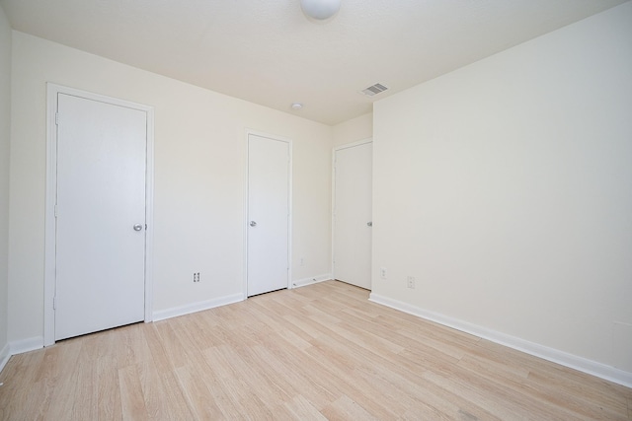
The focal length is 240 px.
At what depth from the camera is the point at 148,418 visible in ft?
4.44

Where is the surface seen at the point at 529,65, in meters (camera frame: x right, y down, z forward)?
(1.75, -1.19, 2.01)

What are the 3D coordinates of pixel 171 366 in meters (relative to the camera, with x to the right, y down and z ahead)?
(-1.07, 1.16, 1.81)

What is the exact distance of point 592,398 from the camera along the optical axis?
1.52 metres

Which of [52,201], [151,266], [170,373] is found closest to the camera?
[170,373]

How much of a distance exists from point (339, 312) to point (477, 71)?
9.20 feet

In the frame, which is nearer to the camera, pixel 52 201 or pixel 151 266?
pixel 52 201

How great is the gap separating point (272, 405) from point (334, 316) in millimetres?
1291

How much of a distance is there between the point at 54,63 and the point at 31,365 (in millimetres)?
2405

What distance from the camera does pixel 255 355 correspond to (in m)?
1.96

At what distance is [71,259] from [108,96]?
1.53 metres

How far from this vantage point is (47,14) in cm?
176

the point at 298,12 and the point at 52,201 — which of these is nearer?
the point at 298,12

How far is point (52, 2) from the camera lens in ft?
5.45

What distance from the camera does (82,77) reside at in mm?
2189

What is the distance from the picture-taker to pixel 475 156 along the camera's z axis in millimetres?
2307

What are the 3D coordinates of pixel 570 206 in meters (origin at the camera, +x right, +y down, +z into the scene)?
(1.91, -0.03, 1.83)

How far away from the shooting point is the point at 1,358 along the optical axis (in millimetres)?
1764

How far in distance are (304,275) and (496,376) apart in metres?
2.55

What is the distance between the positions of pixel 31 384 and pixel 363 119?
412 centimetres

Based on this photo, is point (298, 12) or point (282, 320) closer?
point (298, 12)

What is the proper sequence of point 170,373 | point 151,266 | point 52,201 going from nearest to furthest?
point 170,373, point 52,201, point 151,266

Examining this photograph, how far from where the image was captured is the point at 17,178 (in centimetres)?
194
